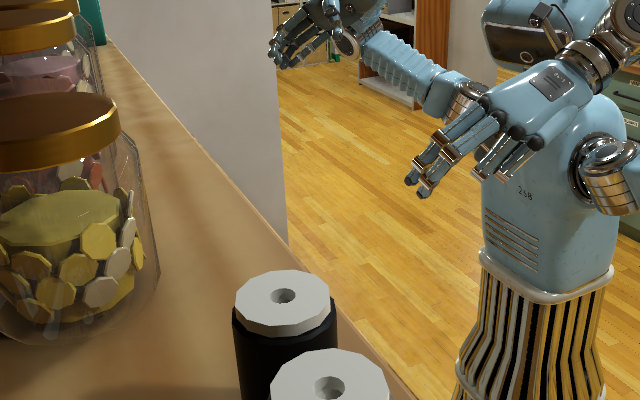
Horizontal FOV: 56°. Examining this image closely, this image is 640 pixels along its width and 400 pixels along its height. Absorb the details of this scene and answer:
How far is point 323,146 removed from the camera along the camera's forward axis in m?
4.338

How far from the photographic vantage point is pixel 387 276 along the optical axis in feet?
9.207

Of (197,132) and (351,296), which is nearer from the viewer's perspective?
(197,132)

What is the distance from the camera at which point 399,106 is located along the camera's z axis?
16.746 ft

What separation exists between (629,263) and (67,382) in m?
3.034

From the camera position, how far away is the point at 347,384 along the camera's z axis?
145mm

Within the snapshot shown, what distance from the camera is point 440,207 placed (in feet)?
11.187

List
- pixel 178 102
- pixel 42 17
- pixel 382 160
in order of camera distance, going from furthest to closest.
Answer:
pixel 382 160 → pixel 178 102 → pixel 42 17

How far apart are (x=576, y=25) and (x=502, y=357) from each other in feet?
2.340

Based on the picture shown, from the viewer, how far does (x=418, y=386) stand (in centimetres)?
216.6

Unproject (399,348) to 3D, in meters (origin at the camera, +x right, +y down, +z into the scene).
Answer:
(0.312, 0.582, 2.353)

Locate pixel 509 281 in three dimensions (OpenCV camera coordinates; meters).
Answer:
(0.379, 0.163, 1.202)

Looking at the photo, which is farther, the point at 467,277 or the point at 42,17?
the point at 467,277

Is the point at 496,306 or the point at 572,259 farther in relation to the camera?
the point at 496,306

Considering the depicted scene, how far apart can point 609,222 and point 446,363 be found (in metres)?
1.299

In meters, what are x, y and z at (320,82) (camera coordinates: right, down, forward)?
(0.005, -1.153, 5.889)

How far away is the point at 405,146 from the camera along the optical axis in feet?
14.018

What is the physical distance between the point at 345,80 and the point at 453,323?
3.843 meters

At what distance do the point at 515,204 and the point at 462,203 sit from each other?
92.81 inches

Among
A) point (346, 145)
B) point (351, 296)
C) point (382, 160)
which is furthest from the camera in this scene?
point (346, 145)

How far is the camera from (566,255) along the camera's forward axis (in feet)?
3.586

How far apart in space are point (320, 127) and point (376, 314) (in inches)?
94.95

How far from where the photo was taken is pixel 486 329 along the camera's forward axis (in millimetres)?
1325
